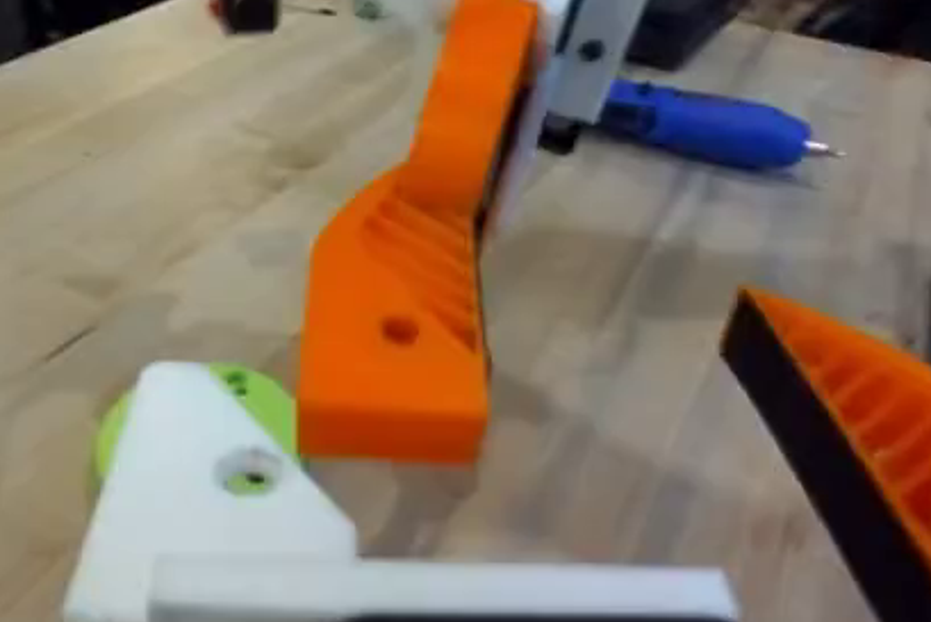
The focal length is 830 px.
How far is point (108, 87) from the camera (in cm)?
68.2
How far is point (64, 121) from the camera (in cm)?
63.0
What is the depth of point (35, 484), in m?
0.356
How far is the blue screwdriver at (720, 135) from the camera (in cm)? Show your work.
True size ~ 4.6 cm
Opposite edges: (715, 163), (728, 98)
Apparent size = sqrt((728 - 715)**2 + (163 - 98)**2) = 66 px
Depth = focal length * true size / apparent size = 830 * 4.6 / 66 = 57.8 cm
